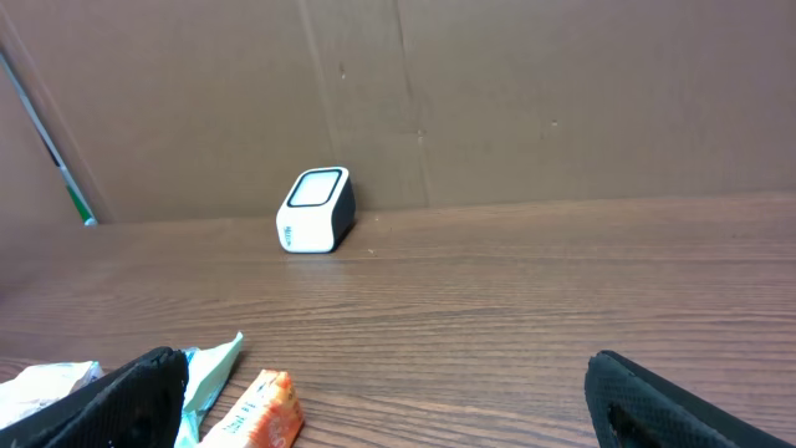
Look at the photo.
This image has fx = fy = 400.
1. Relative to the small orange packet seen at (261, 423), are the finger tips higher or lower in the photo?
higher
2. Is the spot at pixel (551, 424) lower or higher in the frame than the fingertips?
lower
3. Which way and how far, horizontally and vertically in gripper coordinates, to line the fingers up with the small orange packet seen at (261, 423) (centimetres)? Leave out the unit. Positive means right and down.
-8.9, 16.1
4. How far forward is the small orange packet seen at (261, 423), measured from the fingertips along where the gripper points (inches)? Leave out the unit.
4.5
